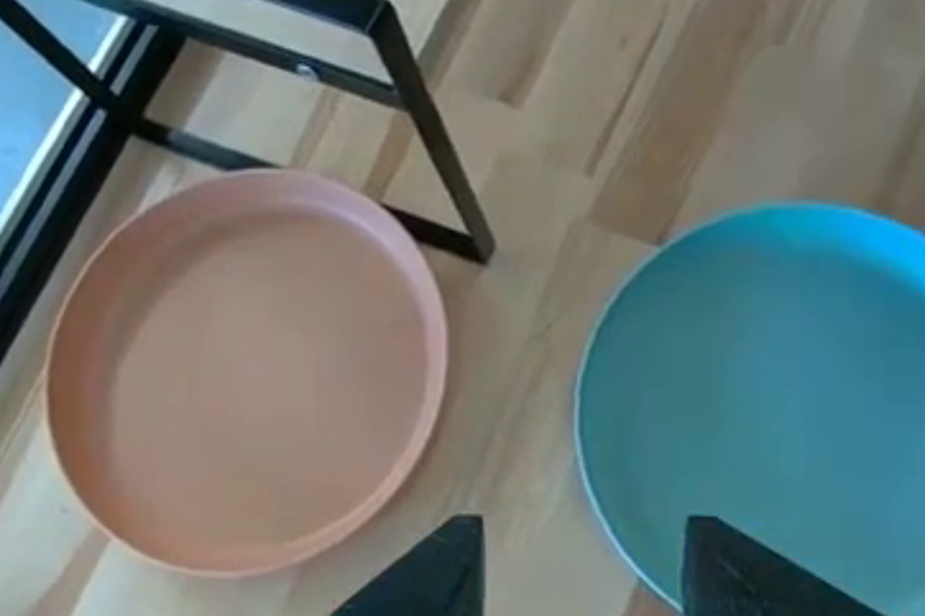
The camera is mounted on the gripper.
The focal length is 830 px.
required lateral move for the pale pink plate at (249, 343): left
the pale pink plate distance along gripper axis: 27.9 cm
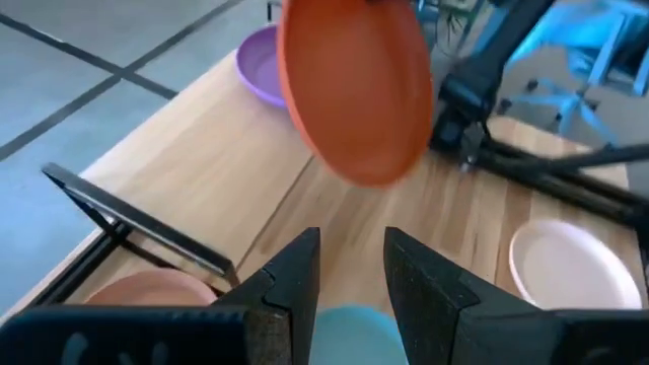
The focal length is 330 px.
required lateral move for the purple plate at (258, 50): left
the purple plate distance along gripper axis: 41.9 cm
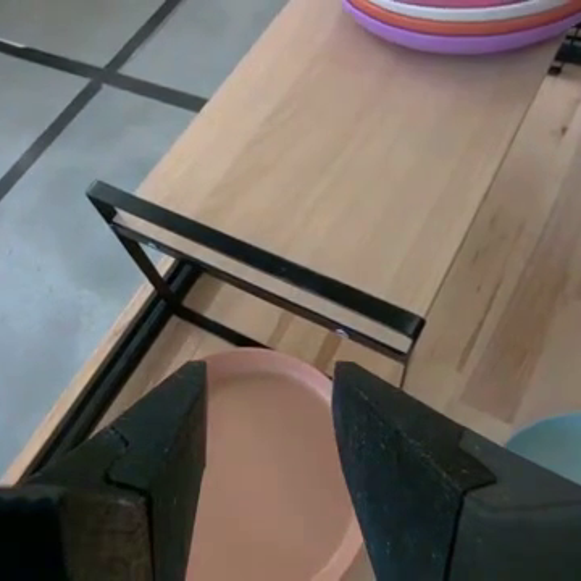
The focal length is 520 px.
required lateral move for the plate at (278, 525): right
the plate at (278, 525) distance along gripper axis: 19.2 cm
